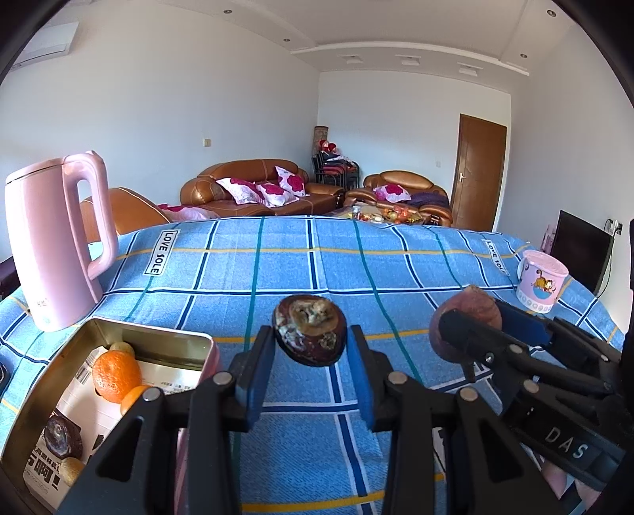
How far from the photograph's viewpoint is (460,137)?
303.7 cm

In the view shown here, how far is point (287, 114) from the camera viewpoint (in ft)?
10.695

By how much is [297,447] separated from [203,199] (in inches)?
90.39

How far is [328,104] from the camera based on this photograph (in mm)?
3801

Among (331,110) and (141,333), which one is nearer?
(141,333)

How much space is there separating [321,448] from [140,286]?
30.4 centimetres

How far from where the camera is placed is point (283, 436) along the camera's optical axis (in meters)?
0.139

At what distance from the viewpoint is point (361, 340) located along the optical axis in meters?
0.104

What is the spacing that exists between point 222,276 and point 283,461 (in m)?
0.241

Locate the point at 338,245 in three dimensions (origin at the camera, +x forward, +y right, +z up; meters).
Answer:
(0.368, 0.044, 0.040)

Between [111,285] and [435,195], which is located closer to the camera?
[111,285]

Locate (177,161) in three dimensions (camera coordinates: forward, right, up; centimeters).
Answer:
(202.5, -135.3, 112.4)

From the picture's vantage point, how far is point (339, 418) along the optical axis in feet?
0.512

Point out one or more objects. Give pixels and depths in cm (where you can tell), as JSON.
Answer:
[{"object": "blue checked cloth", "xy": [317, 262], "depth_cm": 34.0}, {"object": "pink kettle", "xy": [56, 242]}, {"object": "metal tin", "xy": [167, 342], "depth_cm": 17.2}]

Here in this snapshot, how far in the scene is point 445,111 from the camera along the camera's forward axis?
294.4 cm

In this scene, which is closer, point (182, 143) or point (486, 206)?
point (182, 143)

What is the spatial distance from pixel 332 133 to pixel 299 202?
2.329 metres

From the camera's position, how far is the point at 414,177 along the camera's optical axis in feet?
11.059
